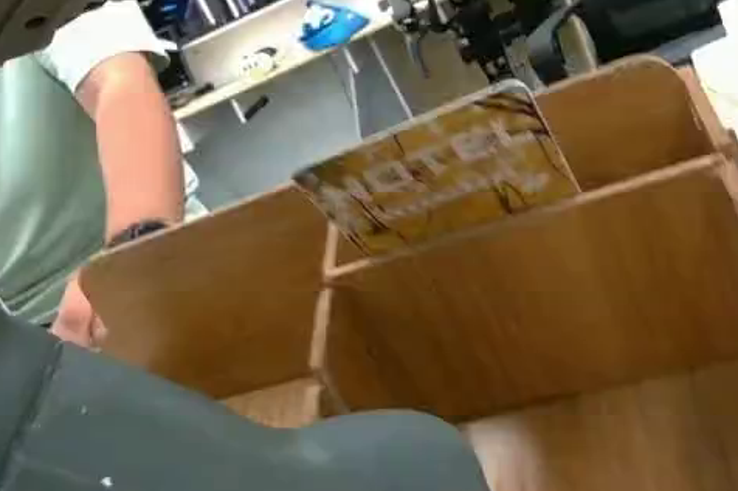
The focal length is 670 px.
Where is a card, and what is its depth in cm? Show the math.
Pixel: (437, 180)
Opposite edges: (326, 216), (551, 135)
Size in the image = √((551 - 326)² + (216 - 135)²) = 239 px
True size ≈ 5.2 cm
Depth = focal length × true size / size in the image = 670 × 5.2 / 239 = 14.6 cm
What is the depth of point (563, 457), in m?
0.153
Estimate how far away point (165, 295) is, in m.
0.201
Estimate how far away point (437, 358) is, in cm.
16.6
